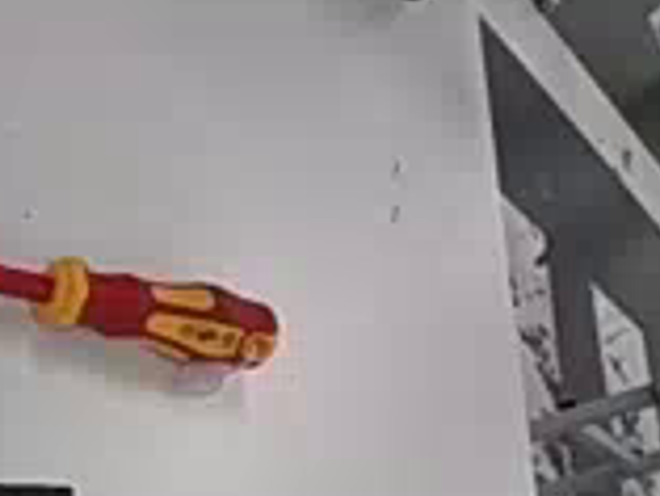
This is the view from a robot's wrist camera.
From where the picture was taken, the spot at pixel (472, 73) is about 0.76 m away.
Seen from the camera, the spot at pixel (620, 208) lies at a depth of 3.74 m.
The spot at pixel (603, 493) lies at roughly 2.51 m from the camera.
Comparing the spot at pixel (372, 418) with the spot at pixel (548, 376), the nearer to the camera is the spot at pixel (372, 418).
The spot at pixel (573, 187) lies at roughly 3.32 m from the camera.
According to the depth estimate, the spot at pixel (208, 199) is 0.43 m from the camera.
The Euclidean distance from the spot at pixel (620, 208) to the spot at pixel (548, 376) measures 1.46 m.
